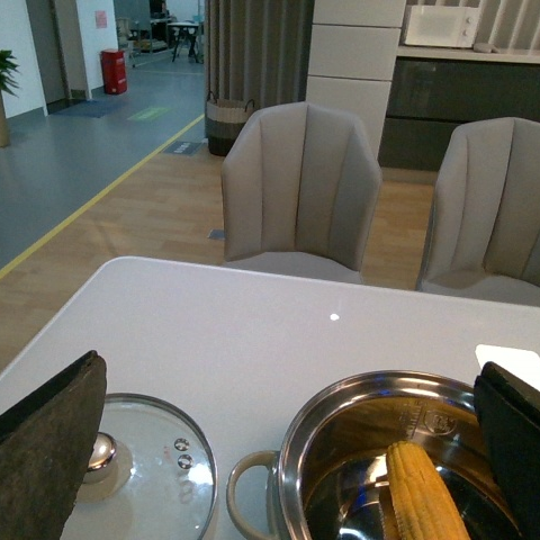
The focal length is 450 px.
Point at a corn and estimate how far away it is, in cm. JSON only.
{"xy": [424, 509], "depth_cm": 32.2}
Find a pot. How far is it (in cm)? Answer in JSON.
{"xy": [327, 486], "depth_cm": 38.7}
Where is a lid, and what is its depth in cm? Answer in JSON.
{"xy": [164, 497], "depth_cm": 44.9}
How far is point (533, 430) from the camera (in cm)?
8.1
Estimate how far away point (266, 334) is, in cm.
68.9
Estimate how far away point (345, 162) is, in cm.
134.0
